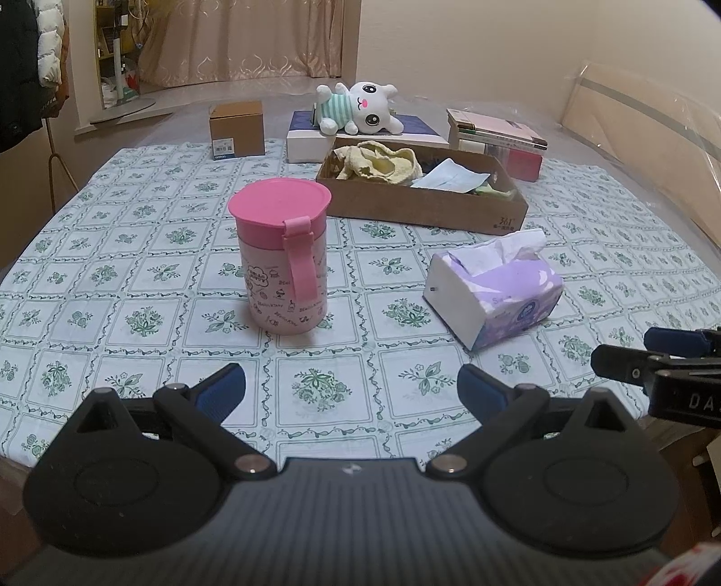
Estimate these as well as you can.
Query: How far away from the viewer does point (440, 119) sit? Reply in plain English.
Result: Looking through the camera, point (440, 119) is about 105.3 cm away.
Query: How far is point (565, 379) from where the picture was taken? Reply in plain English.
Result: Point (565, 379) sits 30.5 cm from the camera.
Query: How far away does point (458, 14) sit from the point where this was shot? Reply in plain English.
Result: In camera coordinates, point (458, 14) has a depth of 112.1 cm.
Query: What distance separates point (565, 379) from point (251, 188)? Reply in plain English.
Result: The actual distance between point (565, 379) and point (251, 188) is close to 38.4 cm.
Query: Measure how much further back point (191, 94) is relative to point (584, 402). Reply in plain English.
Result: The distance from the camera to point (191, 94) exceeds that to point (584, 402) by 142.7 cm.
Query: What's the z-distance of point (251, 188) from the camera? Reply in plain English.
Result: In camera coordinates, point (251, 188) has a depth of 30.1 cm.
